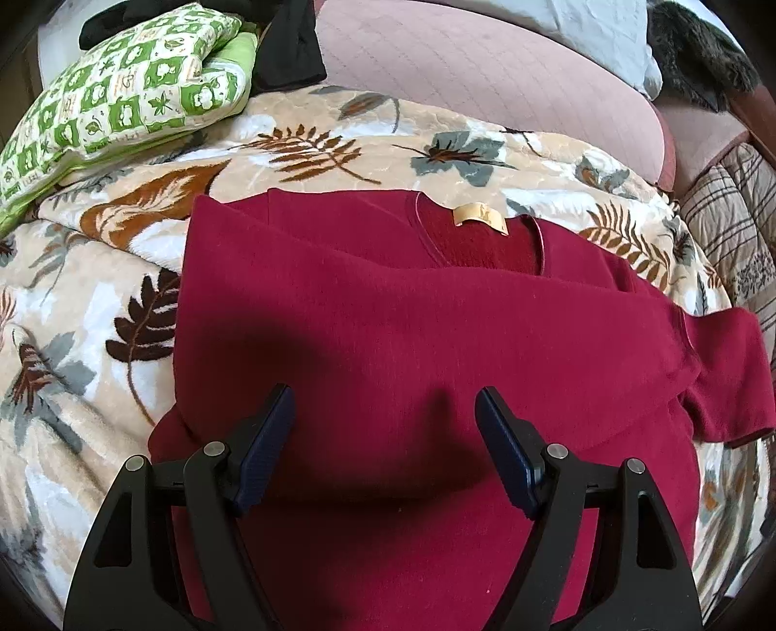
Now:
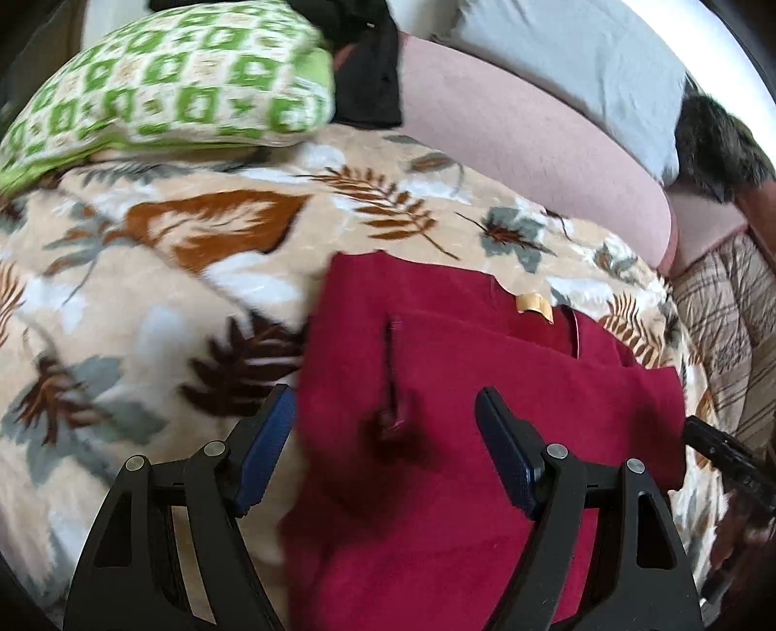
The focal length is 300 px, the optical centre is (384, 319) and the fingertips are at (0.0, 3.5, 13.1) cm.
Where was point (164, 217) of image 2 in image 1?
[105, 212]
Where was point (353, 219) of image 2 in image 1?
[267, 169]
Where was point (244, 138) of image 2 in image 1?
[172, 129]
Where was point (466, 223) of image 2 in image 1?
[402, 151]
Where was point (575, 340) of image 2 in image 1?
[540, 250]
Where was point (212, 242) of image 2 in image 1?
[136, 220]
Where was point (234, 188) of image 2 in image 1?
[164, 172]
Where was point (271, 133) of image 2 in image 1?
[190, 117]
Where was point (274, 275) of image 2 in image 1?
[179, 233]
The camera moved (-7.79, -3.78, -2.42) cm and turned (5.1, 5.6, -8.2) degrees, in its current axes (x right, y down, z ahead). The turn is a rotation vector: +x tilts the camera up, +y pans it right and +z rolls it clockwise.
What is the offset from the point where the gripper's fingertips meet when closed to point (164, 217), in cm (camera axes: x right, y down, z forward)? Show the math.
Match in image 1: (105, 212)
Lens distortion: too large to triangulate
Estimated depth ≈ 17.1 cm
Right of the camera ≈ -16.5 cm
Down from the camera ≈ -7.6 cm
Offset = (right, down, depth) - fingertips = (-16.5, -7.6, 17.1) - (0.0, 3.5, 13.1) = (-16.5, -11.1, 4.0) cm
Between the fingers? no
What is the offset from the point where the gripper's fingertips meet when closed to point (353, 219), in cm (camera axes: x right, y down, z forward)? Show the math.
Match in image 1: (267, 169)
Lens distortion: too large to triangulate
Estimated depth ≈ 24.7 cm
Right of the camera ≈ -2.7 cm
Down from the camera ≈ -8.6 cm
Offset = (right, down, depth) - fingertips = (-2.7, -8.6, 24.7) - (0.0, 3.5, 13.1) = (-2.7, -12.1, 11.6) cm
Between the fingers? no
